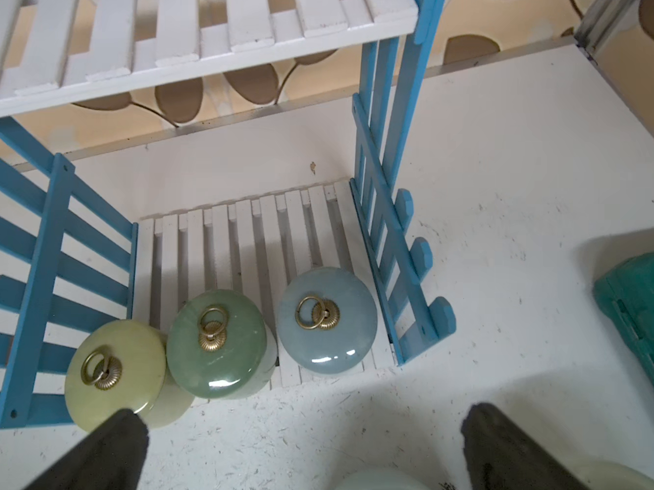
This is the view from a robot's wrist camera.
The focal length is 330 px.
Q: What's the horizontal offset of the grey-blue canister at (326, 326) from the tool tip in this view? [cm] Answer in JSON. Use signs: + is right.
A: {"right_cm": 2.0}
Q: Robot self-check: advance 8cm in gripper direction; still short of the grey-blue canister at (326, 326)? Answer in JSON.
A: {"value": true}
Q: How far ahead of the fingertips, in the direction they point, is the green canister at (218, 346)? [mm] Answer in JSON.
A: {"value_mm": 132}
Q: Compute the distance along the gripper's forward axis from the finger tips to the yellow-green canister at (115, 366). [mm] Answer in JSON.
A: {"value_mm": 122}
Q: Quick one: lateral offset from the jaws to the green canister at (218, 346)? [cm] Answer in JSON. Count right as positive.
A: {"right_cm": -6.4}
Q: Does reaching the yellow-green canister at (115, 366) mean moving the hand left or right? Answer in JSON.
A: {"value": "left"}
